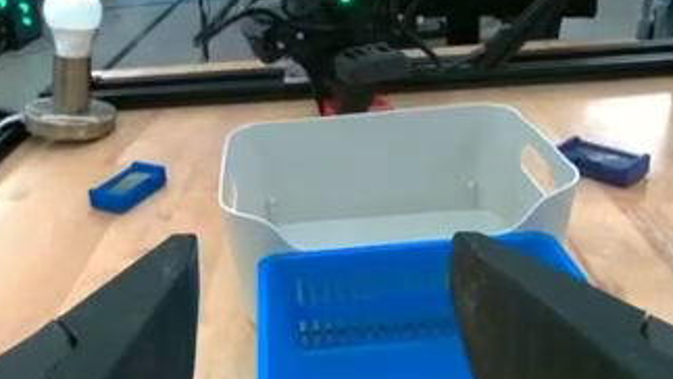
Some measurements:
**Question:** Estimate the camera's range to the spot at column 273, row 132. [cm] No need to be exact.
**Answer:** 47 cm

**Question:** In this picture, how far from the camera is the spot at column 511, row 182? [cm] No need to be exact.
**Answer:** 46 cm

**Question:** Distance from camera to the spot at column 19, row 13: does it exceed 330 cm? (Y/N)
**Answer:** Y

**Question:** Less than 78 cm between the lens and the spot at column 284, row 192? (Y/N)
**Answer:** Y

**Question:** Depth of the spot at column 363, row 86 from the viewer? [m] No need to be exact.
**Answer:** 0.59 m

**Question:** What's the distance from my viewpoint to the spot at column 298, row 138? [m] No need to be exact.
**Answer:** 0.47 m

